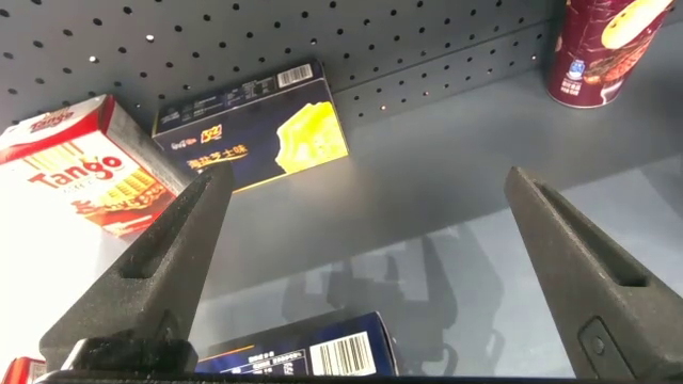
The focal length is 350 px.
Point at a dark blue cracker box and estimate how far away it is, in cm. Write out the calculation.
Location: (261, 124)
Endpoints: (169, 158), (333, 107)
Apparent span = √((333 - 169)² + (158 - 107)²) = 172 px
True span ≈ 15.8 cm
Distance = focal length · true span / apparent span = 350 · 15.8 / 172 = 32.2 cm
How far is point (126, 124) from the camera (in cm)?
30.3
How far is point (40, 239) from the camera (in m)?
0.405
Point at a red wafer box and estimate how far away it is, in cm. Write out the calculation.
Location: (81, 159)
Endpoints: (53, 200), (135, 123)
Apparent span = √((135 - 53)² + (200 - 123)²) = 112 px
True span ≈ 10.0 cm
Distance = focal length · true span / apparent span = 350 · 10.0 / 112 = 31.2 cm
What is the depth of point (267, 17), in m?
0.286
